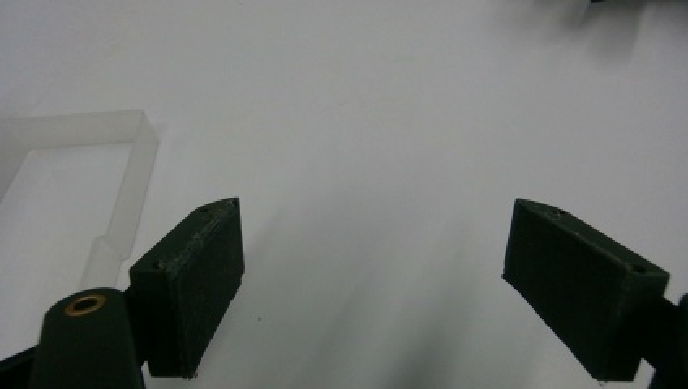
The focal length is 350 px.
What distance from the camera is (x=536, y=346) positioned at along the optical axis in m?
0.13

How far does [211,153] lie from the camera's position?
0.19m

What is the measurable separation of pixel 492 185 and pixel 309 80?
0.428 ft

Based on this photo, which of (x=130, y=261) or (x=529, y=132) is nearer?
(x=130, y=261)

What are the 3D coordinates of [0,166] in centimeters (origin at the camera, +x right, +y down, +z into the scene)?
(-18.5, -1.5, 18.8)

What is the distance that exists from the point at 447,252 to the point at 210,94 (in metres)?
0.17

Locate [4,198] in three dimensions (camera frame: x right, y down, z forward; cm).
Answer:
(-17.1, 0.2, 17.6)

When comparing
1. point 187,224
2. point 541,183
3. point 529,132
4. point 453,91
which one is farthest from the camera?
point 453,91

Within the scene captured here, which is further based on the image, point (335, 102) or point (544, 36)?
point (544, 36)

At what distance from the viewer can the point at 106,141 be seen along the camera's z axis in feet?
0.65

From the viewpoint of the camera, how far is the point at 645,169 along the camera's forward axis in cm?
18.4

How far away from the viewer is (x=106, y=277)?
0.15 metres

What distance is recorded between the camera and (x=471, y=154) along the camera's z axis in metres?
0.19

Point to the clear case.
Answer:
(122,161)

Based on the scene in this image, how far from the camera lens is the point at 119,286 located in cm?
14.8

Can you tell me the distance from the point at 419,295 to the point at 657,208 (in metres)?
0.13

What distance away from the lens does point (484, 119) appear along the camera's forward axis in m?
0.21

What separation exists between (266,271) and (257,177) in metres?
0.05
